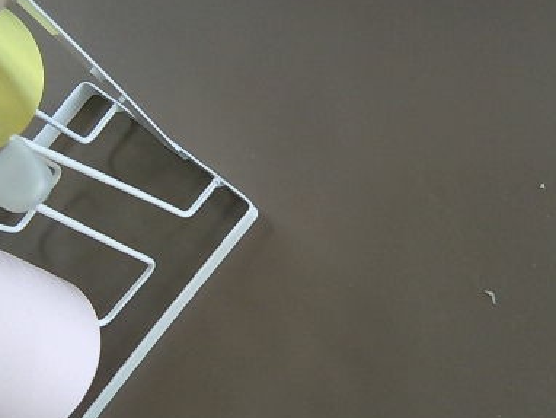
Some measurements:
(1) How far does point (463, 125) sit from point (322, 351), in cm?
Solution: 14 centimetres
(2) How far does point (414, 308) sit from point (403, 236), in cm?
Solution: 4 centimetres
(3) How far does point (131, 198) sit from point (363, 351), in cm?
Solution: 15 centimetres
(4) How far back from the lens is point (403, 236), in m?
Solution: 0.35 metres
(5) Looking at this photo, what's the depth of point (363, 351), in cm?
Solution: 34 centimetres
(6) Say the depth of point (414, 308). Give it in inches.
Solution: 13 inches
